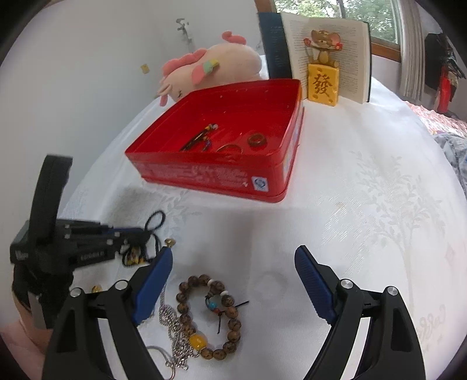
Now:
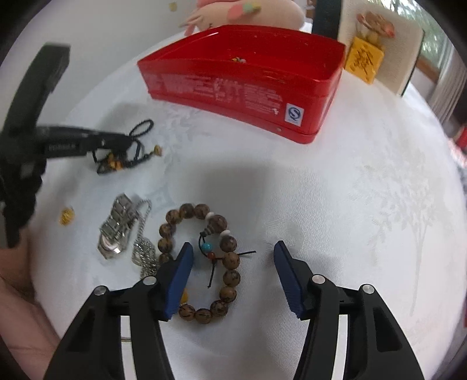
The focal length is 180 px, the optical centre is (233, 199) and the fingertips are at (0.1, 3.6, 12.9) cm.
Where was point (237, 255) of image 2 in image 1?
[235, 308]
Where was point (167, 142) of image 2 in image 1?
[167, 226]
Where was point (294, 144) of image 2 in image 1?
[267, 205]
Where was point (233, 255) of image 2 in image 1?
[232, 308]
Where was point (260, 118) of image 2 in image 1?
[235, 190]
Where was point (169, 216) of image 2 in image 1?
[181, 287]
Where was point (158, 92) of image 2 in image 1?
[149, 177]
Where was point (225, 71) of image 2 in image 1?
[197, 160]
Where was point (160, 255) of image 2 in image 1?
[180, 316]
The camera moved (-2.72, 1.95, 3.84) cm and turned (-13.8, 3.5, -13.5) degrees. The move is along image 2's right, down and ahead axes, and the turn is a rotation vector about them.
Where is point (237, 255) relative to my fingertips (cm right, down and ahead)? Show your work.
Match in image 1: (235, 308)
Lens distortion: too large to triangulate
Depth by eye: about 11.2 cm
Right of the camera = (x - centre x) * depth / focal length = (237 - 233) * 11.2 / 180 = 0.2 cm
Down from the camera = (y - centre y) * depth / focal length = (255 - 199) * 11.2 / 180 = 3.5 cm
From the fingertips = (right, down, depth) - fingertips = (0.2, 3.5, 11.2) - (0.1, 3.6, 12.9) = (0.1, -0.1, -1.7) cm
Would the fingertips close on that exact spot? yes
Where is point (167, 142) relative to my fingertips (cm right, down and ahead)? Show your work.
Match in image 1: (167, 226)
Lens distortion: too large to triangulate
Depth by eye: about 17.4 cm
Right of the camera: about -7.0 cm
Down from the camera: about -6.0 cm
From the fingertips = (right, down, depth) - fingertips = (-7.0, -6.0, 17.4) - (0.1, 3.6, 12.9) = (-7.1, -9.6, 4.5) cm
Would the fingertips close on that exact spot? no
